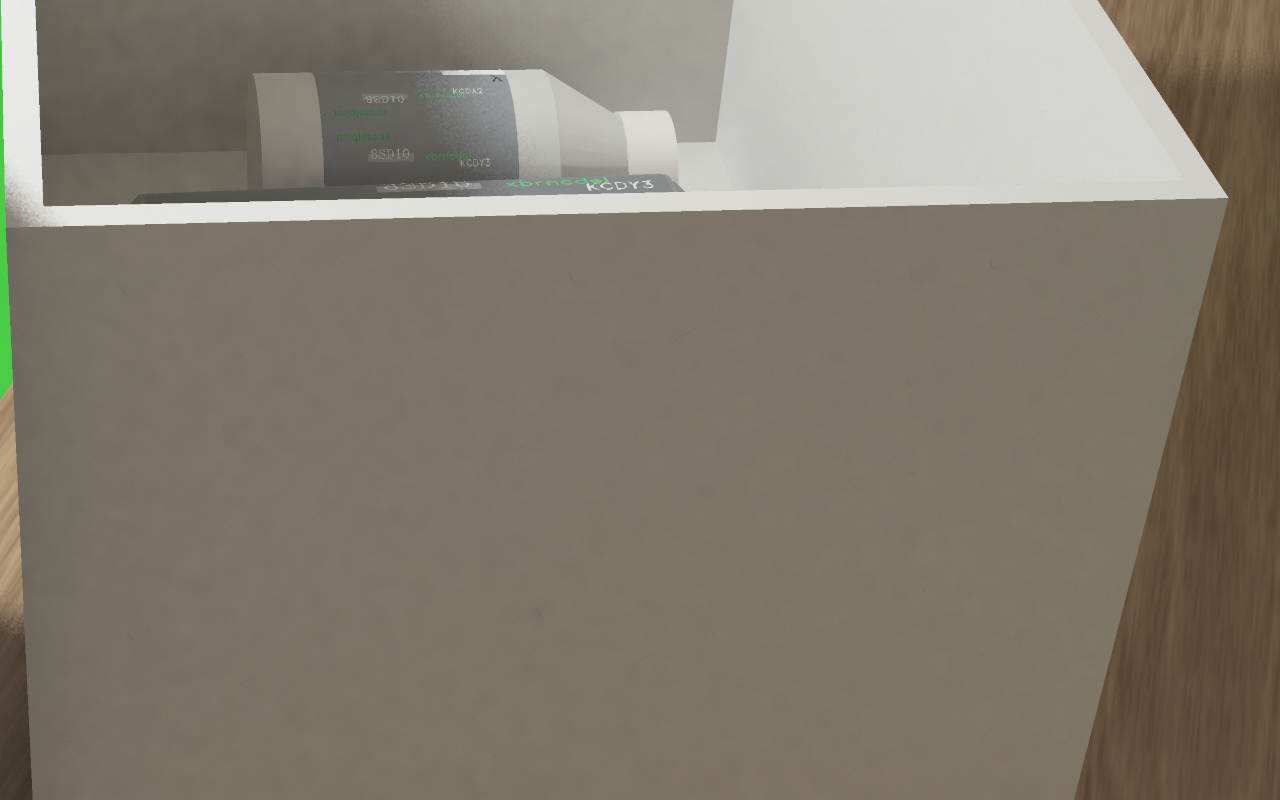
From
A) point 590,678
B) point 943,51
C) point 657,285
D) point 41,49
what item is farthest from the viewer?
point 41,49

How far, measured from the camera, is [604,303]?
45.4 cm

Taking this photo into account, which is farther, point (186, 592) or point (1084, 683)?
point (1084, 683)

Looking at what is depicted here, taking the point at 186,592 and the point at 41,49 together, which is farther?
the point at 41,49

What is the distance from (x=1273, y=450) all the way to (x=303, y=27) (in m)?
0.278

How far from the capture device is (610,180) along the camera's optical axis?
66.7 cm

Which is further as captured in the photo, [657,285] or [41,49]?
[41,49]

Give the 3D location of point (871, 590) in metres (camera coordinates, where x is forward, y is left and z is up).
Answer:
(0.504, -0.042, -0.035)

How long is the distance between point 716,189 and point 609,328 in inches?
12.57

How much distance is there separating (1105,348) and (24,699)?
9.69 inches

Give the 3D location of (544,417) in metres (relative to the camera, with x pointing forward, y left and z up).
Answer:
(0.466, 0.016, -0.003)

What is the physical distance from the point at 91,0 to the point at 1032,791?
1.117 ft

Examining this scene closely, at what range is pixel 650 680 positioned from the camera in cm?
50.7

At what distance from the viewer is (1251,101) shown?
84.9 centimetres

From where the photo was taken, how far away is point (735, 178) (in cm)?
77.2

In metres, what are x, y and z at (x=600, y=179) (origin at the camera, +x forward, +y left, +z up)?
(0.667, 0.009, 0.053)

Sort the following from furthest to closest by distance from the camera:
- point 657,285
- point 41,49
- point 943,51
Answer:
point 41,49, point 943,51, point 657,285

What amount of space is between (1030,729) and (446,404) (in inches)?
5.67

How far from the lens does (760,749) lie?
523 mm

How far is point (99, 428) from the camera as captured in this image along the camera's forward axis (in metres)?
0.450

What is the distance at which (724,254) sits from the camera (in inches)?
17.84

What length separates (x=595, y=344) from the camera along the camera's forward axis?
0.459 metres

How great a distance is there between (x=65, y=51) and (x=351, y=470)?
30.9 cm
